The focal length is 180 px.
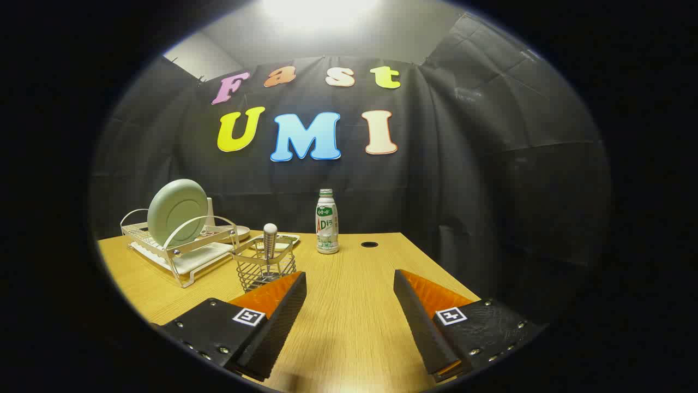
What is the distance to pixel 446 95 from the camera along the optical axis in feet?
2.236

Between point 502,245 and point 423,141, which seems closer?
point 502,245

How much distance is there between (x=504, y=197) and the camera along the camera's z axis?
45.0 cm

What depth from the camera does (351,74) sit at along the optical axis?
83.2 centimetres

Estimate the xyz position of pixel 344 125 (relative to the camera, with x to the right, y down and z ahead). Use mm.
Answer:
(-50, -456, 835)

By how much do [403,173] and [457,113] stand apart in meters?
0.455

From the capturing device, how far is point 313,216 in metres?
0.828

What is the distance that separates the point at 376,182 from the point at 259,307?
81.0 cm

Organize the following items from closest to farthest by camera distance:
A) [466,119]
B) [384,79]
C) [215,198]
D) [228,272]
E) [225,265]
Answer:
1. [228,272]
2. [225,265]
3. [466,119]
4. [215,198]
5. [384,79]

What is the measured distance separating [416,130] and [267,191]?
0.850 meters

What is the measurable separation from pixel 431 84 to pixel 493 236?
1.007 m

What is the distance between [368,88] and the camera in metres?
0.845

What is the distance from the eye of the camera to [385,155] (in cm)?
84.9

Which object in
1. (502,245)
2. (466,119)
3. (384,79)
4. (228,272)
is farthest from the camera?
(384,79)

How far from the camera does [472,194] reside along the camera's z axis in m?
0.615

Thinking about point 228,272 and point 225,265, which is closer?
point 228,272

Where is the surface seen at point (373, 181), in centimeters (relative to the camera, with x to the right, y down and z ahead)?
(9.2, -12.2, 84.8)

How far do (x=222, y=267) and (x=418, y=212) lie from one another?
2.772ft

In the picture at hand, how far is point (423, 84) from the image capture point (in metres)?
0.817

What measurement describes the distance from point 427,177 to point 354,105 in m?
0.592

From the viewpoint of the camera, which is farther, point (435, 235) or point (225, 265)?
point (435, 235)

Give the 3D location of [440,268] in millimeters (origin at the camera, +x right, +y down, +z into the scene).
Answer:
(184, 158, 323)

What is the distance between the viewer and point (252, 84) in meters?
0.763
